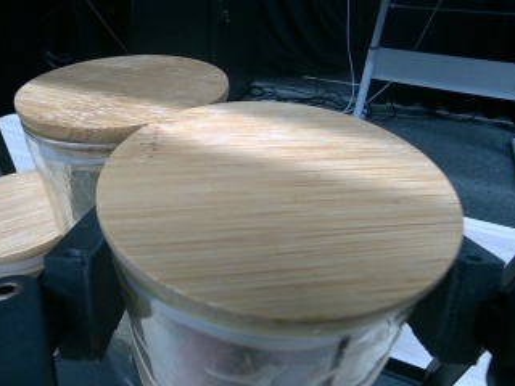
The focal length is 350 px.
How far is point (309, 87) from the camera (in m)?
2.081
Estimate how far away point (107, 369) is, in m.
0.193
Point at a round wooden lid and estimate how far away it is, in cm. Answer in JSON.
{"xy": [87, 103], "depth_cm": 9.9}
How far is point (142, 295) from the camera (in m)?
0.060
